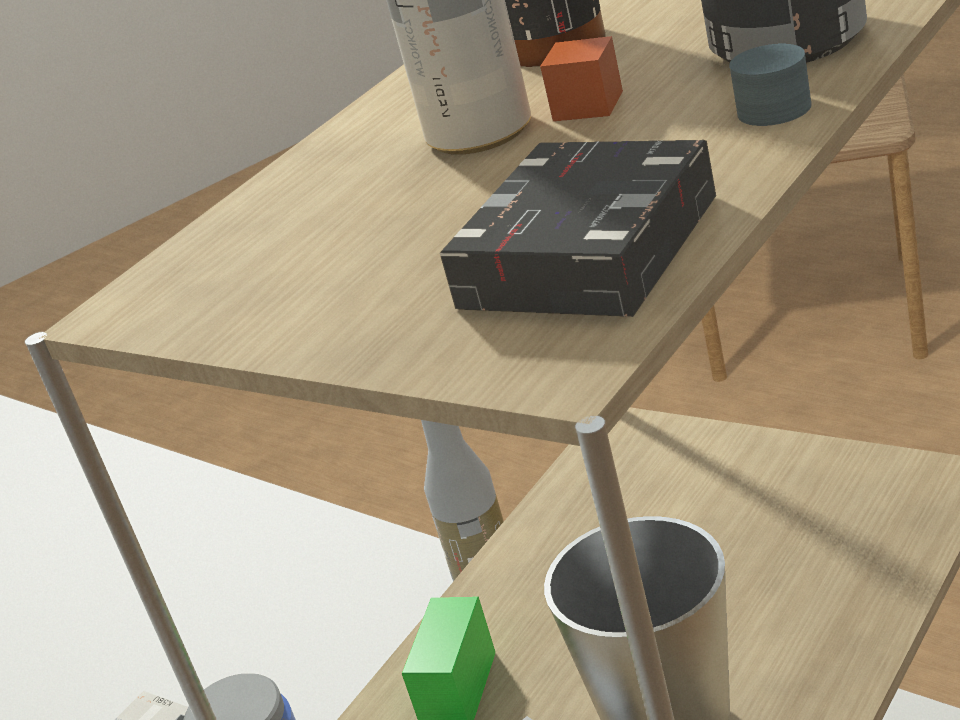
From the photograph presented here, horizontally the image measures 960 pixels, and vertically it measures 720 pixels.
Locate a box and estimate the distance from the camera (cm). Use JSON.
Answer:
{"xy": [581, 228], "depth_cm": 57.8}

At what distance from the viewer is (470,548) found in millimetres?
1366

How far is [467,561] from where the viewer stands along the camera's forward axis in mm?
1374

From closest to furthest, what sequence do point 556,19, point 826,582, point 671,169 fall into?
point 671,169 < point 556,19 < point 826,582

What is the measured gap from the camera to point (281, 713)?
115.3 centimetres

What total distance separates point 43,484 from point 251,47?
2.845 metres

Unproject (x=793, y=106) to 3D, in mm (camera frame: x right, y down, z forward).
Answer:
(137, -111, 675)

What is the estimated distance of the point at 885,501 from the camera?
36.41 inches

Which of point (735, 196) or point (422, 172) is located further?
point (422, 172)

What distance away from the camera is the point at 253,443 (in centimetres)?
322.0

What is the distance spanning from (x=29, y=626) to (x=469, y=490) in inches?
20.81

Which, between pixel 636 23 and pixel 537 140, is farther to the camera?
pixel 636 23

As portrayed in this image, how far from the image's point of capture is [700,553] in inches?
30.50

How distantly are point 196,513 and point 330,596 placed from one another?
0.250 m

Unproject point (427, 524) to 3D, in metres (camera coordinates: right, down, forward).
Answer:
(-0.096, 0.302, 2.834)

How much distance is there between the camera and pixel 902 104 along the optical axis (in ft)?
9.153

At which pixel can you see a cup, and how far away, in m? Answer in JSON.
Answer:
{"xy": [670, 593], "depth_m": 0.803}

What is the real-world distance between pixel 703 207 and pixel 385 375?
0.149 metres

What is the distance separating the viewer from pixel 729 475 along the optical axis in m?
0.982
